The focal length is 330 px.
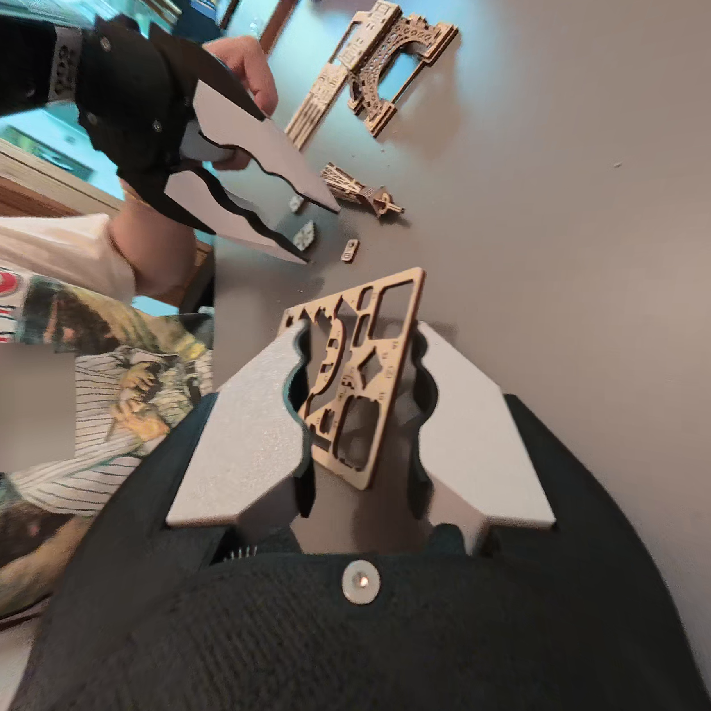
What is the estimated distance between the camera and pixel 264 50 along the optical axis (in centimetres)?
70.9

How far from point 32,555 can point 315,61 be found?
592 millimetres

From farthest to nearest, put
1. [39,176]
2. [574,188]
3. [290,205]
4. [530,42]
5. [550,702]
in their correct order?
[39,176]
[290,205]
[530,42]
[574,188]
[550,702]

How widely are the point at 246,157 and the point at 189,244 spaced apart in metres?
0.20

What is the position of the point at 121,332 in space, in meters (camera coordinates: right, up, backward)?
(-0.247, 0.025, -0.356)

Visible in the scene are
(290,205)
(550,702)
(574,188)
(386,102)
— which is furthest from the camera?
(290,205)

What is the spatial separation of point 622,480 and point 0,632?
370 mm

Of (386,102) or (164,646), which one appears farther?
(386,102)

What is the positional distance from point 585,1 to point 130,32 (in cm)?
23.2

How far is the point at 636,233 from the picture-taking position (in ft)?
0.36

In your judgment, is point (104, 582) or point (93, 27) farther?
point (93, 27)

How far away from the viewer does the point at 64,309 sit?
321 millimetres

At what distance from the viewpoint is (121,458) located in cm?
29.1

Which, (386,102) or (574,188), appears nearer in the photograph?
(574,188)

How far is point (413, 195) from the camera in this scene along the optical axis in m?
0.20

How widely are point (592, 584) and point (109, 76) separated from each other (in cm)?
29.8

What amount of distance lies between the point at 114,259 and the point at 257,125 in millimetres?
309

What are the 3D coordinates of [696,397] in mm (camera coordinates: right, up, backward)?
(94, -11, -89)

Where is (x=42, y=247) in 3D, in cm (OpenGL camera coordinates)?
(-33.1, 11.5, -35.6)

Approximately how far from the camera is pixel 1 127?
3352 millimetres

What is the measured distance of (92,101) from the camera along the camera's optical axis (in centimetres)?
19.7

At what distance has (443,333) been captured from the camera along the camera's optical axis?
0.510 ft

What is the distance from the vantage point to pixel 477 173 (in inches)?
6.72
